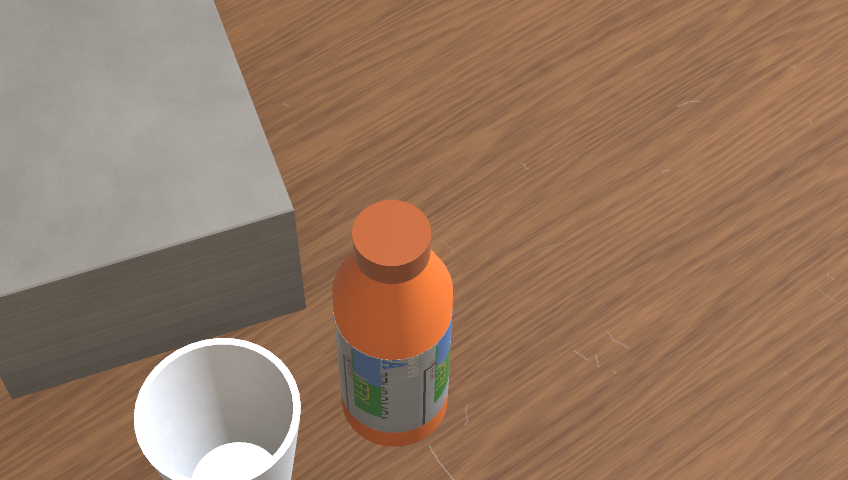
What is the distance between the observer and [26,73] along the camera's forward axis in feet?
2.12

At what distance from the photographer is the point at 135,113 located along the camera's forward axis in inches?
24.93

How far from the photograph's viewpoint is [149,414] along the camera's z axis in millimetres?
572

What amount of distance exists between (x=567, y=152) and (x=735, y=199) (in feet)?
0.29

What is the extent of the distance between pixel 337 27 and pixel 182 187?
0.646 ft

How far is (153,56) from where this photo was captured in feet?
2.14

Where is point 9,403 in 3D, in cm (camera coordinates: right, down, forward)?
(-19.1, 7.5, 64.9)

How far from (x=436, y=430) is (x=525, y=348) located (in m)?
0.06

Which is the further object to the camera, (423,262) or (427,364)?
(427,364)

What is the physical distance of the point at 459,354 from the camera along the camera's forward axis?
66.5 cm

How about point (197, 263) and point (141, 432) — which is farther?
point (197, 263)

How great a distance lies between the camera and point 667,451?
2.097 feet

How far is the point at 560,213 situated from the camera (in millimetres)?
709

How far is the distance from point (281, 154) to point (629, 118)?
0.601ft

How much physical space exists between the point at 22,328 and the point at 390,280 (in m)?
0.18

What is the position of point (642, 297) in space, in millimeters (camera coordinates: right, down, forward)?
(106, 28, 683)

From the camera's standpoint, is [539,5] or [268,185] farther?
[539,5]

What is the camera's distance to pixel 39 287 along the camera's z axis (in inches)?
23.07

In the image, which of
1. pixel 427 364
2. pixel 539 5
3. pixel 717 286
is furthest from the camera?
pixel 539 5

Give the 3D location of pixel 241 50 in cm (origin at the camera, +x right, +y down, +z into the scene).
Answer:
(-9.9, -10.3, 76.5)

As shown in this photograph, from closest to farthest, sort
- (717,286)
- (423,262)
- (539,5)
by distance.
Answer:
(423,262)
(717,286)
(539,5)

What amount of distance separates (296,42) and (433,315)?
0.26 metres

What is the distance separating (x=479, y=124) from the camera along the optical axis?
73.9 centimetres
